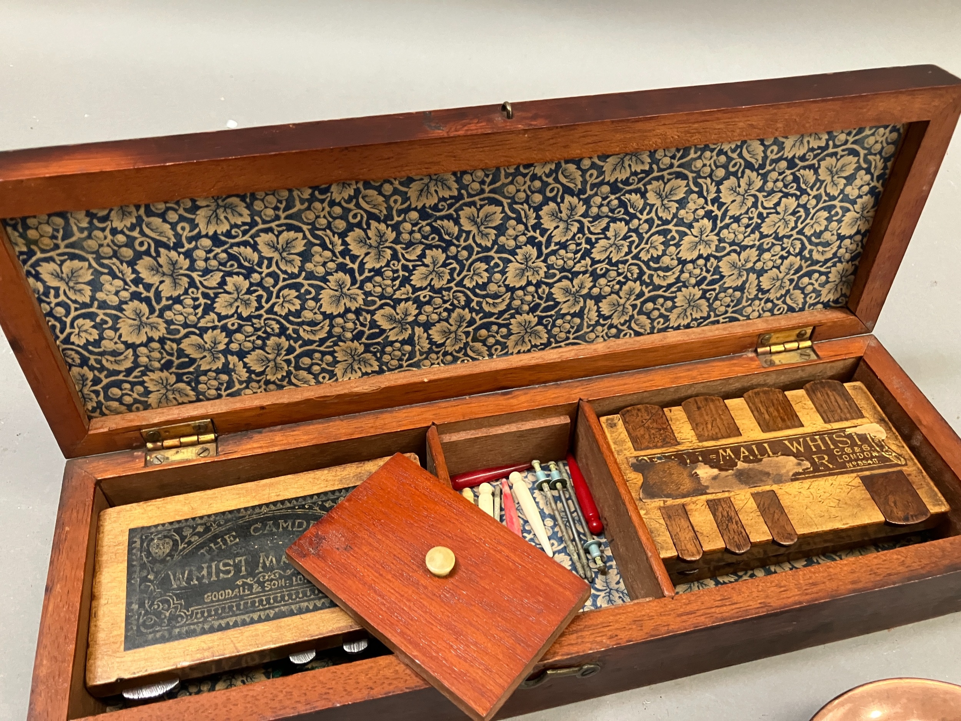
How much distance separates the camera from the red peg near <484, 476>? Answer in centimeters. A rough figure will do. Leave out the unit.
42

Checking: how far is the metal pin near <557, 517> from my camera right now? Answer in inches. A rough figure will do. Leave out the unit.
16

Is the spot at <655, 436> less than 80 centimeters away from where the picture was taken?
Yep.

